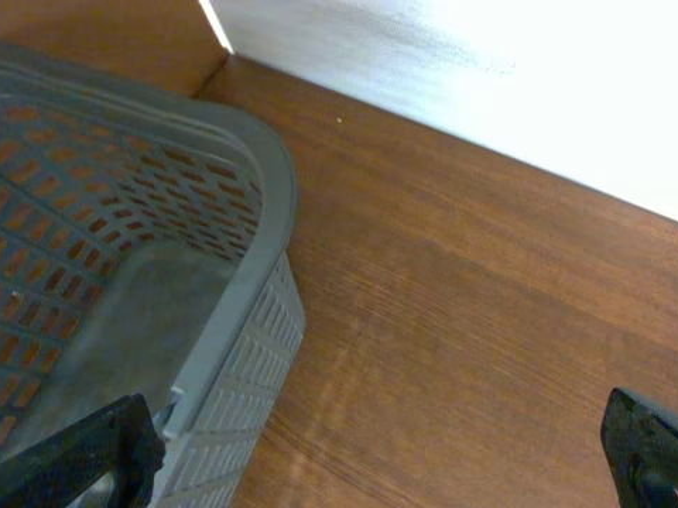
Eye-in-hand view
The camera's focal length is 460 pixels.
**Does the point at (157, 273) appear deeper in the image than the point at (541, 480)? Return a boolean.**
true

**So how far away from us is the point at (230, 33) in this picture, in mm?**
675 mm

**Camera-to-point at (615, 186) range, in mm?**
510 mm

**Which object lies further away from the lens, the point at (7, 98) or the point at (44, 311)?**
the point at (44, 311)

